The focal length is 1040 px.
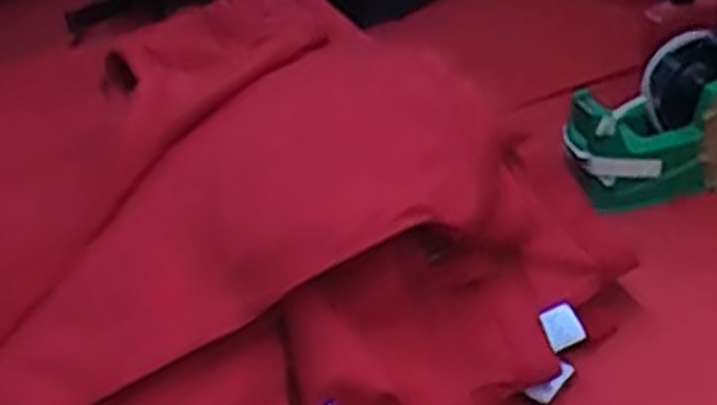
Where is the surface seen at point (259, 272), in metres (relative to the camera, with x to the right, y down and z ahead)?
(-0.046, 0.032, 0.483)

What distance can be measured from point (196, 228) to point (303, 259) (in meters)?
0.052

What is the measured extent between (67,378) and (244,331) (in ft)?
0.263

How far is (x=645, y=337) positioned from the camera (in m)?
0.588

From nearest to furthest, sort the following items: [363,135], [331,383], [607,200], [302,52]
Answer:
[331,383], [363,135], [302,52], [607,200]

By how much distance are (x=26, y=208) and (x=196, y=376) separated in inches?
9.94

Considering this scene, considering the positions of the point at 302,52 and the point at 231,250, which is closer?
the point at 231,250

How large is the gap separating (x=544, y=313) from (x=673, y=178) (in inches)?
7.47

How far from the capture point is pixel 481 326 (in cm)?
53.4

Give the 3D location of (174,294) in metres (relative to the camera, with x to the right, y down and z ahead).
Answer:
(-0.082, 0.041, 0.467)

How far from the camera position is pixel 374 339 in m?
0.487

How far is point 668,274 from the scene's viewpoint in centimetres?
62.1

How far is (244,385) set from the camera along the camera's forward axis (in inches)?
18.51

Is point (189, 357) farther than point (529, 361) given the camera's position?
No

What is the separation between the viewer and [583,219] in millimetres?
621

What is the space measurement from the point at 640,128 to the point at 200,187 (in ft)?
1.122

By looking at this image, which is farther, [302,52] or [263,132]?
[302,52]

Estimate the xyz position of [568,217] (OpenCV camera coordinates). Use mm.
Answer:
(124, 9, 610)

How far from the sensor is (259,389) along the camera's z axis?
0.470 m

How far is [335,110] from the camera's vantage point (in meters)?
0.549

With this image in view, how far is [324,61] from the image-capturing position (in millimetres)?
599

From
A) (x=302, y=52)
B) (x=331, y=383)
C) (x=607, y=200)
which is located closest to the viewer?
(x=331, y=383)

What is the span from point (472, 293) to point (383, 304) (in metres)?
0.062
